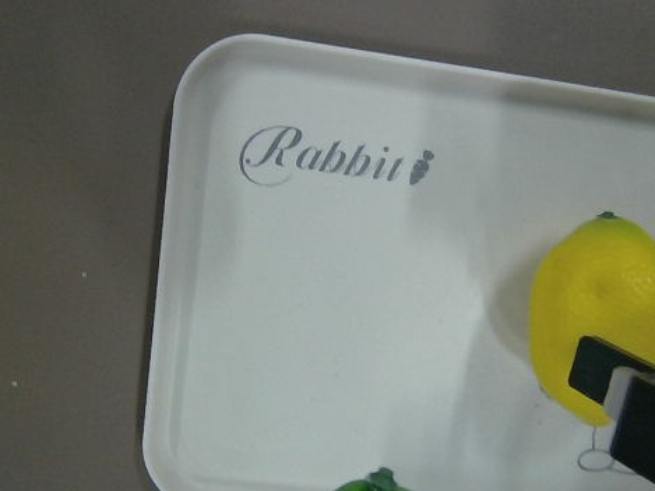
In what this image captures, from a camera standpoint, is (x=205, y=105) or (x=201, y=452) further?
(x=201, y=452)

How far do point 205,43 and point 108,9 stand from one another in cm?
4.4

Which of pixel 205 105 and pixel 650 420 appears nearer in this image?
pixel 650 420

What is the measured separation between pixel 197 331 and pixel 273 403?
0.052 meters

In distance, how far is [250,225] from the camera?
30.2 centimetres

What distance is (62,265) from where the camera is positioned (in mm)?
299

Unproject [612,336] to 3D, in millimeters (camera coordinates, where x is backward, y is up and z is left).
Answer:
(-269, -38, -118)

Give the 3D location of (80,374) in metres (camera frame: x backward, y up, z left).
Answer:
(-0.307, -0.062, 0.118)

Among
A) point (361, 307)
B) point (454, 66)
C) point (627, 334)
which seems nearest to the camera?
point (627, 334)

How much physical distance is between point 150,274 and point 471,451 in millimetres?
183

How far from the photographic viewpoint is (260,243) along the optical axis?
0.303 meters

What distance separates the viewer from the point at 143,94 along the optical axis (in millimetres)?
290

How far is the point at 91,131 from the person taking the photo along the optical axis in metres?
0.291

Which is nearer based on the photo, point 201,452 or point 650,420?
point 650,420

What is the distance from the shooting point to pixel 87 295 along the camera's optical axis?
0.302 meters

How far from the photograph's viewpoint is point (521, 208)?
1.019 feet

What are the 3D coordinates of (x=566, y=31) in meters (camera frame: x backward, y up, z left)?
(-0.301, 0.098, -0.109)

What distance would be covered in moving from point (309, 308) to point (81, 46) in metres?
0.155

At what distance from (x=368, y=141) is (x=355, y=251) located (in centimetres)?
5.2

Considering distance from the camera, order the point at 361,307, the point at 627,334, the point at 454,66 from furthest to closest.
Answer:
the point at 361,307 → the point at 454,66 → the point at 627,334

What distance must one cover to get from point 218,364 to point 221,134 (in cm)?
10.9

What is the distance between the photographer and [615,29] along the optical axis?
0.992 feet

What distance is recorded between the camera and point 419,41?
296 millimetres
